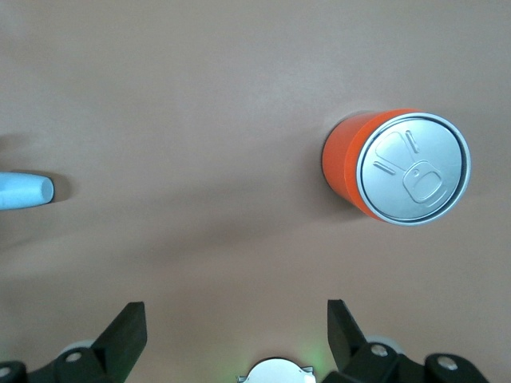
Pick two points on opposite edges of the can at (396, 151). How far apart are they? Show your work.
Real span ≈ 16.7 cm
Edge pixels: (396, 109), (396, 223)
Span in pixels = 223 − 109 = 114 px
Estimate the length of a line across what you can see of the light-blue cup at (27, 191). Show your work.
Real span ≈ 6.6 cm
Edge pixels: (27, 174), (27, 207)
Span in pixels = 207 − 174 = 33 px
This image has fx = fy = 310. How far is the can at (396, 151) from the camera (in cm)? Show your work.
Depth = focal length × real span ÷ span in pixels = 310 × 16.7 ÷ 114 = 45.4 cm
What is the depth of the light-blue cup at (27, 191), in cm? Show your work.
Depth = focal length × real span ÷ span in pixels = 310 × 6.6 ÷ 33 = 62.0 cm
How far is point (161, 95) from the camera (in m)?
0.615
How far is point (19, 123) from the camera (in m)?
0.629
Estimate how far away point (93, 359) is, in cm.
10.5
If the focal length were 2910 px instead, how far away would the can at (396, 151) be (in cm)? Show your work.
Depth = focal length × real span ÷ span in pixels = 2910 × 16.7 ÷ 114 = 426.3 cm
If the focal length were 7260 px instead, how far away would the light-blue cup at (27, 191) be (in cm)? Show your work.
Depth = focal length × real span ÷ span in pixels = 7260 × 6.6 ÷ 33 = 1452.0 cm
